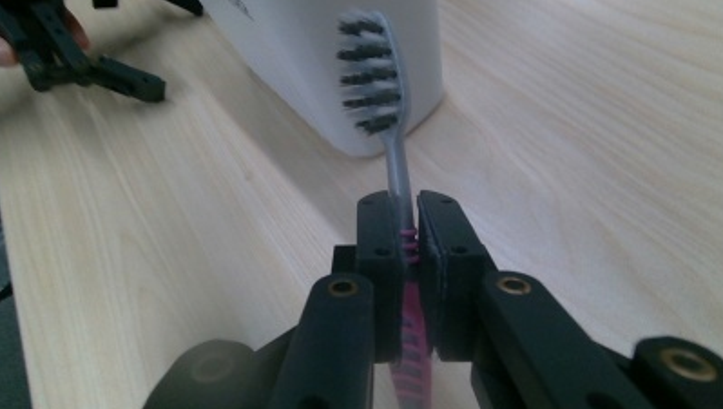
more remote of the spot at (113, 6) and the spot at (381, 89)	spot at (113, 6)
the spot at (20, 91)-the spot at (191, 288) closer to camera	spot at (191, 288)
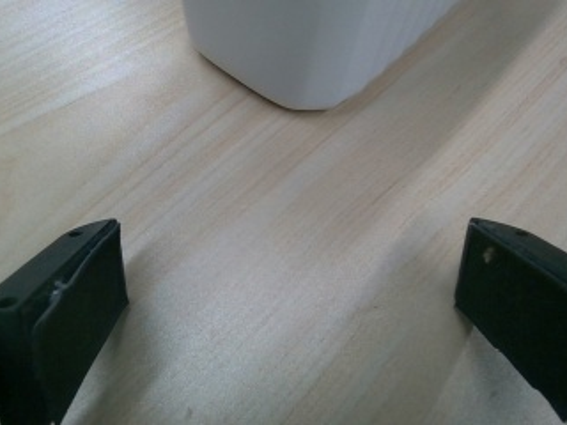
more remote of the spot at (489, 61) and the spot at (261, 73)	spot at (489, 61)
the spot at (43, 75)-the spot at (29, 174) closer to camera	spot at (29, 174)
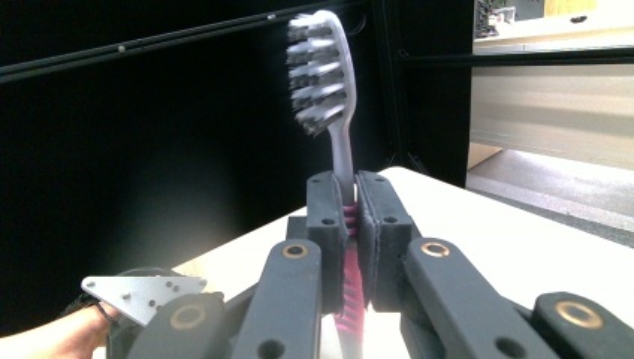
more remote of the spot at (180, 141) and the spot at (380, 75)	spot at (380, 75)
